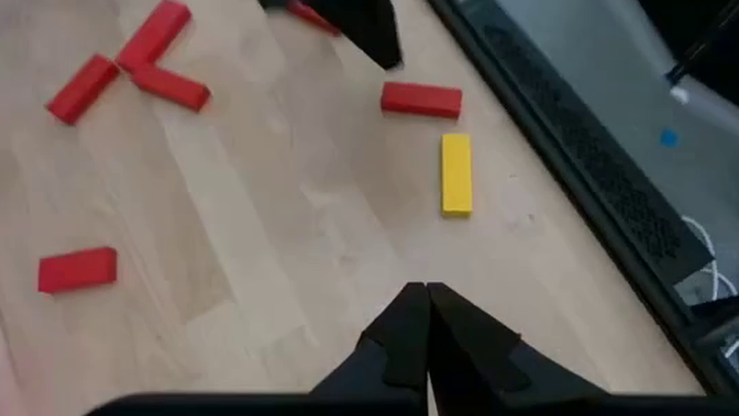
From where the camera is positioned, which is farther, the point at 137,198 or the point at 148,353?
the point at 137,198

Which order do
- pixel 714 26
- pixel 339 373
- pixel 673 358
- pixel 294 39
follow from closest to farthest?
pixel 339 373 → pixel 673 358 → pixel 294 39 → pixel 714 26

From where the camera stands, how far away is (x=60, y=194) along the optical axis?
437 mm

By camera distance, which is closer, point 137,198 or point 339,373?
point 339,373

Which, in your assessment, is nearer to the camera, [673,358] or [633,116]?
[673,358]

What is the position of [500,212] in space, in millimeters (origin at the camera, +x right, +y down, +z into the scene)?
(119, 4, 399)

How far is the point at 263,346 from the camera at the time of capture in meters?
0.376

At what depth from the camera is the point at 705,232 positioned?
1.212 m

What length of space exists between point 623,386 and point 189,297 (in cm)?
37.0

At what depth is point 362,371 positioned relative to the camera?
0.062 m

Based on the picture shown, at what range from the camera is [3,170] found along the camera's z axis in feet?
1.478

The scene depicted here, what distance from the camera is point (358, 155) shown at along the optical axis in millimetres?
429

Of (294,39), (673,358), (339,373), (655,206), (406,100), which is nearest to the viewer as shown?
(339,373)

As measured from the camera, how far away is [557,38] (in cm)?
146.2

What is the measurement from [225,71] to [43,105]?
19.1cm

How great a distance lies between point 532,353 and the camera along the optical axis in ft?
0.223

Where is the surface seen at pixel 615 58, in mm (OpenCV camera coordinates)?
(797, -482, 1420)

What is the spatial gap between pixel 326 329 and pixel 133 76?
321 millimetres

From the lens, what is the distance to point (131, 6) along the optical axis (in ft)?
1.675

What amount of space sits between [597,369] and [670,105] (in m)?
1.331

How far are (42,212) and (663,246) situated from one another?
78.4 cm

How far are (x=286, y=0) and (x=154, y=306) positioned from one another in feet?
0.958

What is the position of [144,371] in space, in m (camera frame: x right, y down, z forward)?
(-0.189, 0.137, 0.376)
